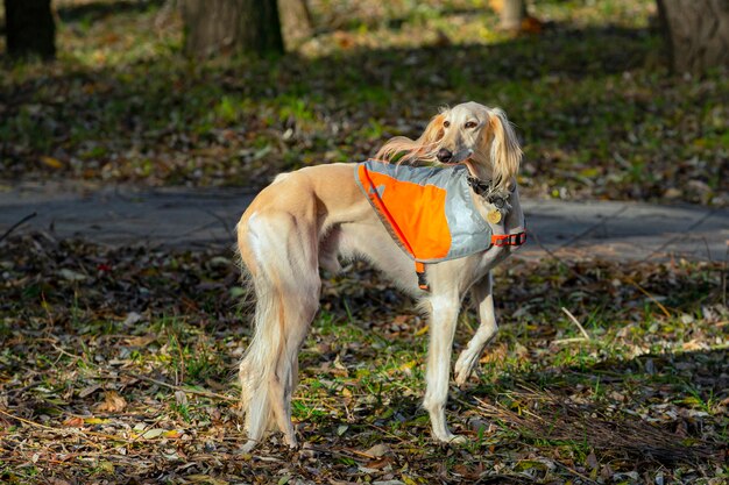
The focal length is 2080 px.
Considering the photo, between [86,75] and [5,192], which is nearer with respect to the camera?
[5,192]

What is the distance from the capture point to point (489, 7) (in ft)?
145

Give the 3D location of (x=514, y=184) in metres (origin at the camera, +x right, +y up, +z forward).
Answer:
(0.66, 0.26, 9.23)

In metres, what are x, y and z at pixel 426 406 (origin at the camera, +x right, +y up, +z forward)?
(0.28, -0.74, 9.44)

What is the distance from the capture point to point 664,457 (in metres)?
9.22

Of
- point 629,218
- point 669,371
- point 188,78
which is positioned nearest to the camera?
point 669,371

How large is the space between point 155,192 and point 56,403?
8693 mm

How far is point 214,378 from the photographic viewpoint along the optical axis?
11.1 metres

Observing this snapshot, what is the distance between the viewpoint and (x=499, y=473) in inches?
352

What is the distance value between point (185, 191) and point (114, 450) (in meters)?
9.88

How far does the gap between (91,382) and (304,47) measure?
23165 millimetres

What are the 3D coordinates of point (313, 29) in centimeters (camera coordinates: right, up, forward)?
(-89, 375, 3659)

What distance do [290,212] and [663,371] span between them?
120 inches

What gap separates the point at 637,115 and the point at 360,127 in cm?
358

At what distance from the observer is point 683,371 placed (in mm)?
11312

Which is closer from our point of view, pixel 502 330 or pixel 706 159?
pixel 502 330

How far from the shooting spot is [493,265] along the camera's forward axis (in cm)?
952

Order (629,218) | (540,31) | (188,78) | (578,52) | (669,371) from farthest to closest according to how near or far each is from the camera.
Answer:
(540,31), (578,52), (188,78), (629,218), (669,371)

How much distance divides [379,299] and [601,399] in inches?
139

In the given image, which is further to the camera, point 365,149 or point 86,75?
point 86,75

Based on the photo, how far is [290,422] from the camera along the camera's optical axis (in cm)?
937

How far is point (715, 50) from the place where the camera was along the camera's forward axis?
26.5 meters

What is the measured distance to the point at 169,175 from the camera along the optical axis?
800 inches
